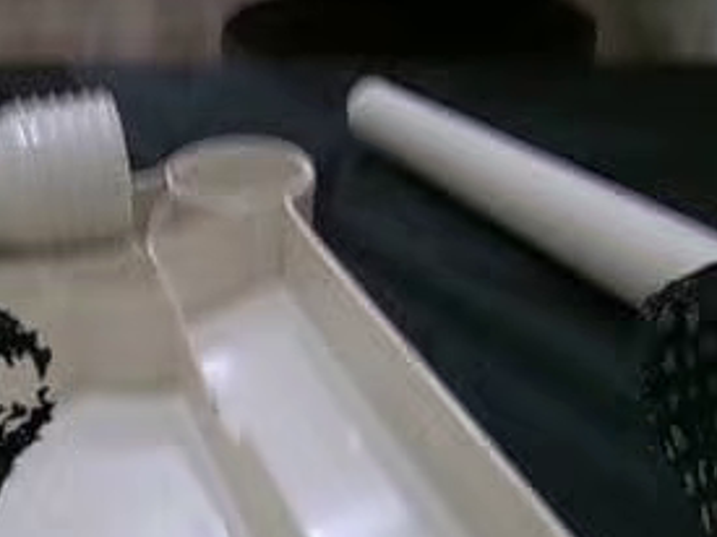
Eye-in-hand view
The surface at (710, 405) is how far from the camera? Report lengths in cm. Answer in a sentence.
Seen from the camera, the surface at (710, 405) lies at a depth of 9 cm.
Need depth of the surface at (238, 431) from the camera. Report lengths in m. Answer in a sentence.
The surface at (238, 431) has a depth from the camera of 0.28 m.
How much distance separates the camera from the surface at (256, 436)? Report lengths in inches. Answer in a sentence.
From the lens, the surface at (256, 436) is about 11 in away.
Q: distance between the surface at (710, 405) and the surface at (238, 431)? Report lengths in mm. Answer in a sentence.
The distance from the surface at (710, 405) to the surface at (238, 431) is 202 mm.
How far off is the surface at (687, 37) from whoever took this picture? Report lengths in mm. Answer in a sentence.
The surface at (687, 37) has a depth from the camera of 788 mm.
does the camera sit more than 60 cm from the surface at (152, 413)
Nope
